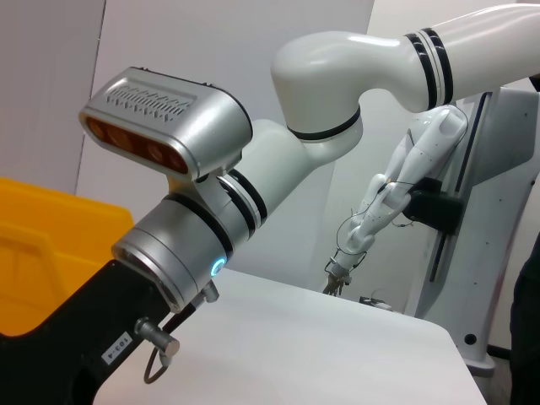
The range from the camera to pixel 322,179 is 80cm.
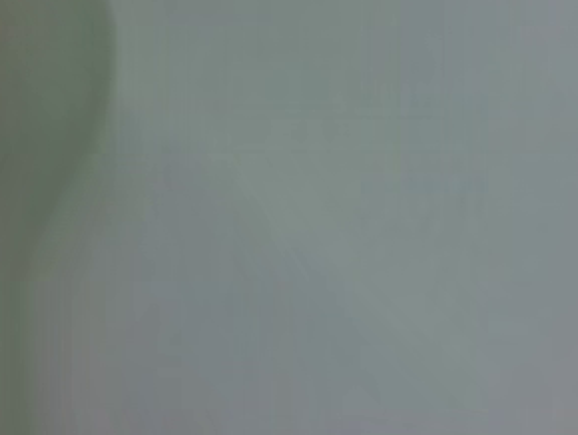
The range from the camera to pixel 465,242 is 23cm.
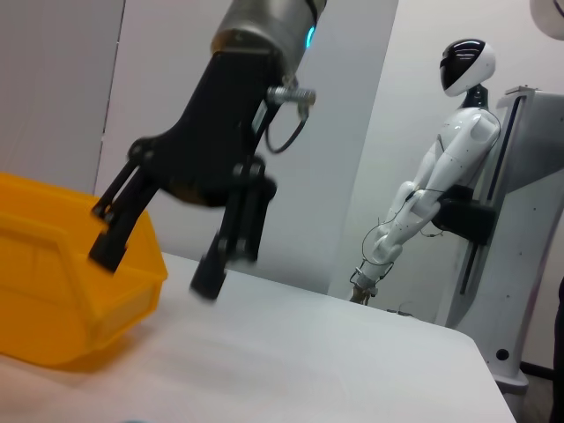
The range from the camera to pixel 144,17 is 82cm.
